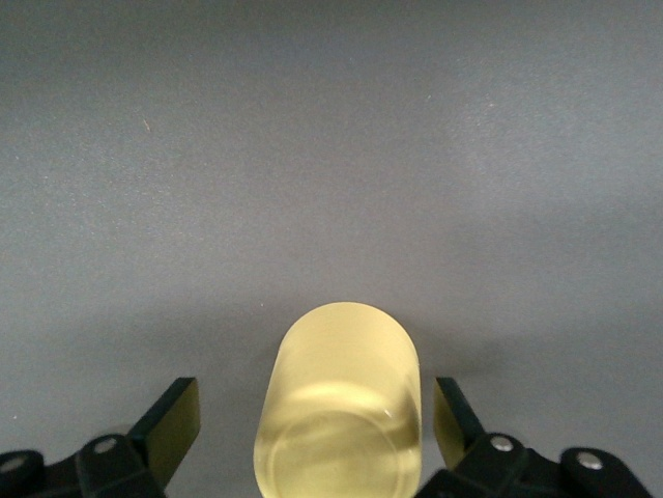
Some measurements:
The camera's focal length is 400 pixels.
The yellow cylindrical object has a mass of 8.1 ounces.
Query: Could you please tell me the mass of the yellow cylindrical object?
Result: 8.1 ounces
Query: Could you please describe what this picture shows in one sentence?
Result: A smooth, shiny yellow cylindrical object sits on a plain grey surface between the two black jaws of a gripper.
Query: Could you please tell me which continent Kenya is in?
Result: Africa
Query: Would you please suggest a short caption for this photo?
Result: Shiny object between gripper jaws
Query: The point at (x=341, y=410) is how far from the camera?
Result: Depth: 127 millimeters.
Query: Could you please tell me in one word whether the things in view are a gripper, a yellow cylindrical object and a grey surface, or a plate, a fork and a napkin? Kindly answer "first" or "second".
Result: First
